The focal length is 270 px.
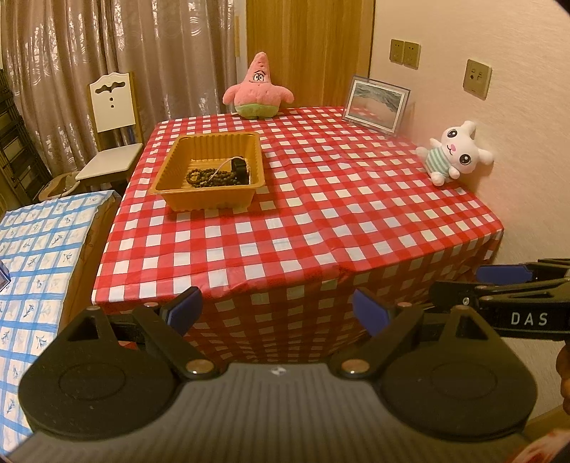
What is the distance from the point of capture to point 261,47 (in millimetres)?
816

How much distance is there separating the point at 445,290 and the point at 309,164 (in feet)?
1.746

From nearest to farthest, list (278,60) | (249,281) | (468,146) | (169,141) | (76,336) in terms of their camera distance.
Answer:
(76,336)
(249,281)
(468,146)
(169,141)
(278,60)

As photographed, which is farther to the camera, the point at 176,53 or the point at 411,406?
the point at 176,53

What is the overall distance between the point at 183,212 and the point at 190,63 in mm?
1495

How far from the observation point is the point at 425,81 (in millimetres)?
656

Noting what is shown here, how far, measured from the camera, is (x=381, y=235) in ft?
1.488

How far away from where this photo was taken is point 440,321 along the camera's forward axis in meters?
0.080

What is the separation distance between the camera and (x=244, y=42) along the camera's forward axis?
853 millimetres

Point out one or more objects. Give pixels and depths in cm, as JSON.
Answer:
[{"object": "white chair", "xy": [110, 142], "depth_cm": 162.4}, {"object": "white bunny plush", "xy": [456, 152], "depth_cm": 51.6}, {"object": "golden plastic tray", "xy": [167, 174], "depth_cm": 51.2}, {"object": "pink star plush", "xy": [258, 88], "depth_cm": 81.9}, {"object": "red-checked table", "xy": [321, 213], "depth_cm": 50.2}]

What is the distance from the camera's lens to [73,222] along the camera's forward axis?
0.884 metres

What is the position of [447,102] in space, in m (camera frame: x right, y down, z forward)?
(0.486, -0.354, 0.590)

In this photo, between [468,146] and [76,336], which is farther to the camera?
[468,146]

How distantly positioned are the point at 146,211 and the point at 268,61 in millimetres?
683

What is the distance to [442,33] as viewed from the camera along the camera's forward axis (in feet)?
1.648

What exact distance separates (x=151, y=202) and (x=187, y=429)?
558 millimetres

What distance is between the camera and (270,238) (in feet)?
1.483

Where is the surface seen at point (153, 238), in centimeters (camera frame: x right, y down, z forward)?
(-22.6, 2.2, 44.5)
